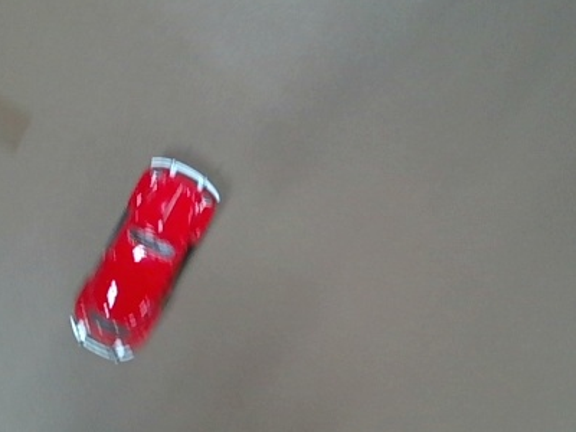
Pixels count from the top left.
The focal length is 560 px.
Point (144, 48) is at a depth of 31 centimetres.
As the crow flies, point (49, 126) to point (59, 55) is 4 centimetres.
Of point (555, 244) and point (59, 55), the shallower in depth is point (59, 55).
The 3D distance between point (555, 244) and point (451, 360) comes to 9 centimetres.
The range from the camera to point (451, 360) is 36 centimetres.
